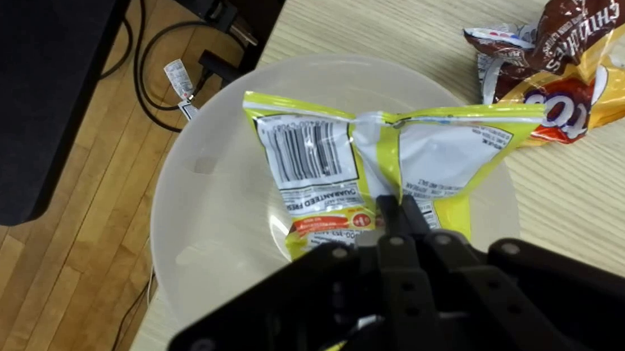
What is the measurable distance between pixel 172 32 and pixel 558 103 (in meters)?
1.051

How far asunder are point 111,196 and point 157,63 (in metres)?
0.392

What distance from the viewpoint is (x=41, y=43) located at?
0.271 meters

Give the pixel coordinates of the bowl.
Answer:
(182,233)

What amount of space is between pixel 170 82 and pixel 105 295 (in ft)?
2.096

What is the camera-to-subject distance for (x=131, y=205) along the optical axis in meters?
1.165

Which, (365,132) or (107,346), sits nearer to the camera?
(365,132)

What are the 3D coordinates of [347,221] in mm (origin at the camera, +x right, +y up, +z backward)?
(15, -20, -179)

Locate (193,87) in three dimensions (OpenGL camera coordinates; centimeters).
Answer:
(-31.3, 23.1, -109.1)

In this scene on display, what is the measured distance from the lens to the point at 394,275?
0.335 feet

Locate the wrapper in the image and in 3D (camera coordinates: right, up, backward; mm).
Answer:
(318, 167), at (3, 4, -173)

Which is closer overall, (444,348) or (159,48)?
(444,348)

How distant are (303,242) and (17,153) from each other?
0.220 metres

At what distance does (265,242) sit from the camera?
1.010ft

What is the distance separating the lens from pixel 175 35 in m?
1.108

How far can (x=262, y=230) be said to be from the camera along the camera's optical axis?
306 millimetres

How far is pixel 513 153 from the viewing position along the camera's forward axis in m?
0.298

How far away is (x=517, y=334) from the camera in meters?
0.079

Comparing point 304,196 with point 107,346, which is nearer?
point 304,196
